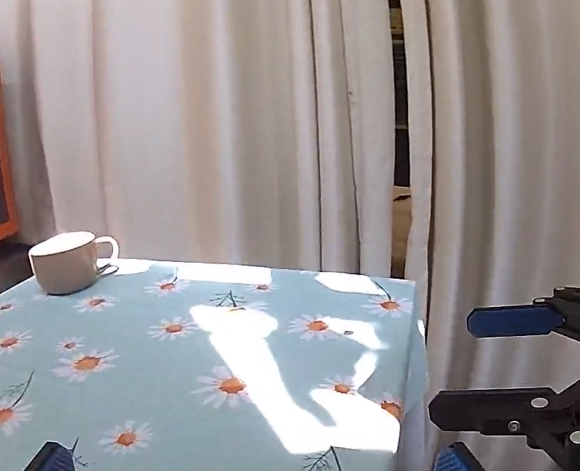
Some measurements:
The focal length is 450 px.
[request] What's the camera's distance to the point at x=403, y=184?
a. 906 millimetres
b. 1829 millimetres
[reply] a
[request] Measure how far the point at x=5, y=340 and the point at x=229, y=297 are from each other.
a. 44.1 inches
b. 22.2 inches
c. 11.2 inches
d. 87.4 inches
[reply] c
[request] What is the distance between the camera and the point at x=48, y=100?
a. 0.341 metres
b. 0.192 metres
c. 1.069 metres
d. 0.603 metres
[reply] c
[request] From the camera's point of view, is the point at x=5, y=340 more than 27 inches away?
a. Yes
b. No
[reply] b
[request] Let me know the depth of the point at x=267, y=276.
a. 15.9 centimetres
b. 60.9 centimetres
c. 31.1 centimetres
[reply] b
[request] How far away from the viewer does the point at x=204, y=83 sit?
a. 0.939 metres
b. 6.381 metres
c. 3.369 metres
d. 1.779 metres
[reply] a
